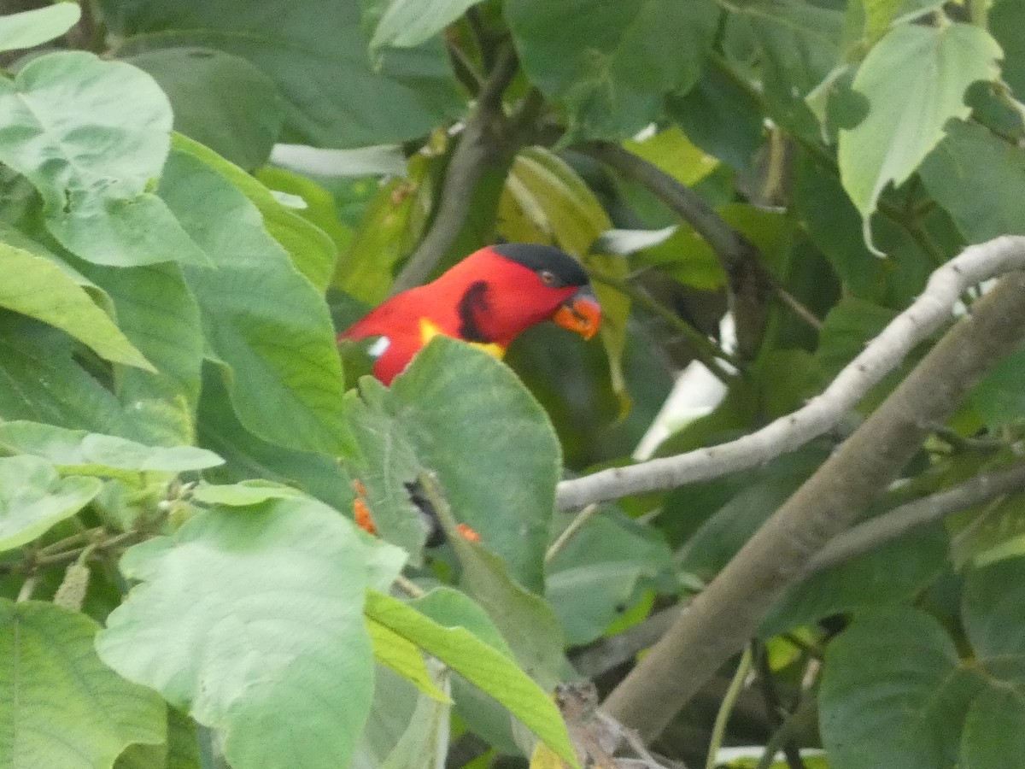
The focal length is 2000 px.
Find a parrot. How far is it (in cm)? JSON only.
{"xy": [476, 321], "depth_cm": 91.6}
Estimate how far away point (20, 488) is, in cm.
42.7
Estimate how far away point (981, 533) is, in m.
0.793
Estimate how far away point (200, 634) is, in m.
0.419
